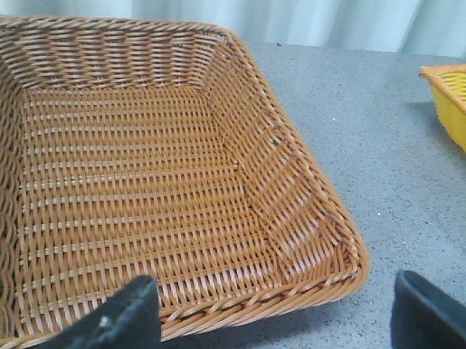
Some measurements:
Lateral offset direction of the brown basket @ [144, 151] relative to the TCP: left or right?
left
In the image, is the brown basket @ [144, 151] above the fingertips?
yes
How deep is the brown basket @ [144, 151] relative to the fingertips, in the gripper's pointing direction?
0.277 m
